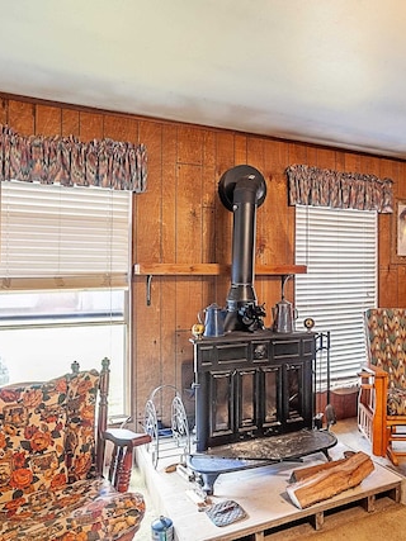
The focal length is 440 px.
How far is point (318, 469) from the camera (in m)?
2.66
